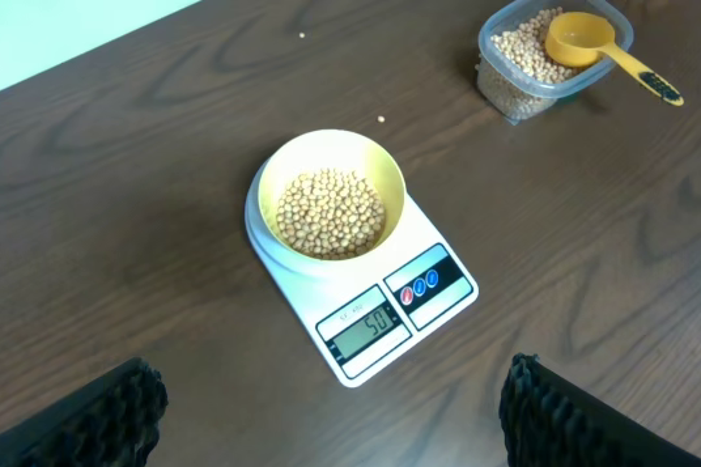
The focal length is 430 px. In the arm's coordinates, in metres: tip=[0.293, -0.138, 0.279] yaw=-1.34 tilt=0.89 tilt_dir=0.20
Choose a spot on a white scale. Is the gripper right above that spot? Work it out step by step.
White scale: pixel (369, 311)
Where the gripper would land: (320, 419)
Gap right in the picture ≈ 0.040 m
Gap up in the picture ≈ 0.087 m
Picture right, in the arm's axes = (cos(yaw), sin(yaw)) = (cos(-1.34), sin(-1.34)) = (0.229, -0.973)
Picture up, in the arm's axes = (-sin(yaw), cos(yaw)) = (0.973, 0.229)
Move = gap right · picture right + gap up · picture up = 0.040 · (0.229, -0.973) + 0.087 · (0.973, 0.229) = (0.094, -0.019) m
Goal = tip + move = (0.293, -0.138) + (0.094, -0.019) = (0.387, -0.157) m
Length of the move = √(0.094² + (-0.019)²) = 0.096 m
Lined up (within 0.02 m)? 0.096 ≥ 0.02, so no
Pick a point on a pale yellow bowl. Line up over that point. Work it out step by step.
Pale yellow bowl: pixel (338, 149)
Where the gripper would land: (320, 419)
Gap right in the picture ≈ 0.009 m
Gap up in the picture ≈ 0.220 m
Picture right, in the arm's axes = (cos(yaw), sin(yaw)) = (cos(-1.34), sin(-1.34)) = (0.229, -0.973)
Picture up, in the arm's axes = (-sin(yaw), cos(yaw)) = (0.973, 0.229)
Move = gap right · picture right + gap up · picture up = 0.009 · (0.229, -0.973) + 0.220 · (0.973, 0.229) = (0.216, 0.042) m
Goal = tip + move = (0.293, -0.138) + (0.216, 0.042) = (0.509, -0.096) m
Length of the move = √(0.216² + 0.042²) = 0.220 m
Lined up to begin with (within 0.02 m)? 0.220 ≥ 0.02, so no
